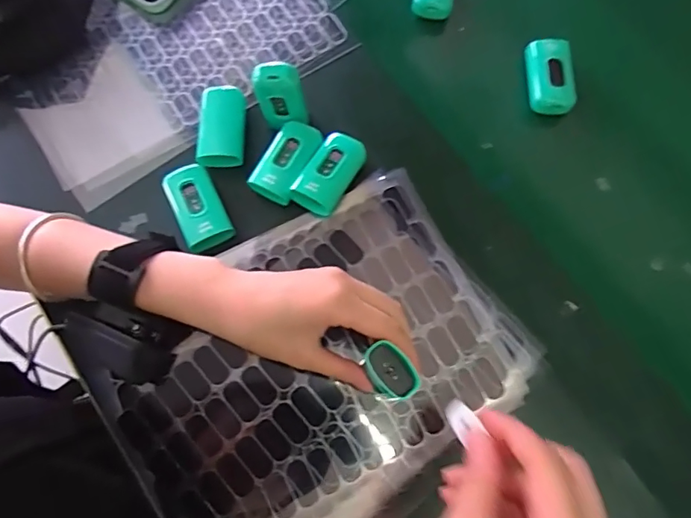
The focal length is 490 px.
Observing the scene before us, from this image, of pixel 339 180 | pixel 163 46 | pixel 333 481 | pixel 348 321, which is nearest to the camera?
pixel 348 321

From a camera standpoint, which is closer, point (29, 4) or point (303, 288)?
point (303, 288)

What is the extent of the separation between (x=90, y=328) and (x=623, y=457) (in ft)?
1.249

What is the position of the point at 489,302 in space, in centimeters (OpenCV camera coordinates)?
(11.1, 3.4, 37.8)

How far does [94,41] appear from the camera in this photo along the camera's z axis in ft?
1.466

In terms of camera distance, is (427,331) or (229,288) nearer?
(229,288)

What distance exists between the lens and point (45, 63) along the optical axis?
443 millimetres

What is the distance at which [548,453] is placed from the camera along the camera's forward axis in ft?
0.718

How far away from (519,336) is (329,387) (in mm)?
150

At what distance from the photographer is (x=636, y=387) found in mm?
368

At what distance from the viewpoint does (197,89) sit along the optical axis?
0.433 meters

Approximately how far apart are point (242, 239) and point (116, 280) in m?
0.107

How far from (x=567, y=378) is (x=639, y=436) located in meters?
0.062

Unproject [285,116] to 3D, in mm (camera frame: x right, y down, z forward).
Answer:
(-49, -117, 401)

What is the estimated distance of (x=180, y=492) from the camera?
33.0 centimetres

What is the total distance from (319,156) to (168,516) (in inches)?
11.05

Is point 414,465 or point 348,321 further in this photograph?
point 414,465

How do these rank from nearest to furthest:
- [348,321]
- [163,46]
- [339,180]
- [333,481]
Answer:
[348,321]
[333,481]
[339,180]
[163,46]

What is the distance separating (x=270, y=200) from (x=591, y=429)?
29.4cm

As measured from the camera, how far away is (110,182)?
41.0 cm

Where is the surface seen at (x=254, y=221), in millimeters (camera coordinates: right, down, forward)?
(-74, -31, 397)

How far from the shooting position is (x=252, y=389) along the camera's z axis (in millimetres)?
353

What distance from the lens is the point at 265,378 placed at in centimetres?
35.5
